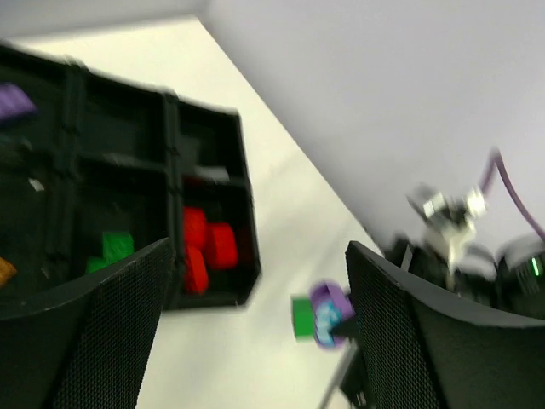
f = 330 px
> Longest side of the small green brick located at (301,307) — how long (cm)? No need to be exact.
4
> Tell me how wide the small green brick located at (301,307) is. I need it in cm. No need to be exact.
2
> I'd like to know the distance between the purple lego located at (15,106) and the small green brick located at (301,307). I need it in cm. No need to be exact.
41
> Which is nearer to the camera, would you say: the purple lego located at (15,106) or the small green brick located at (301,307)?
small green brick
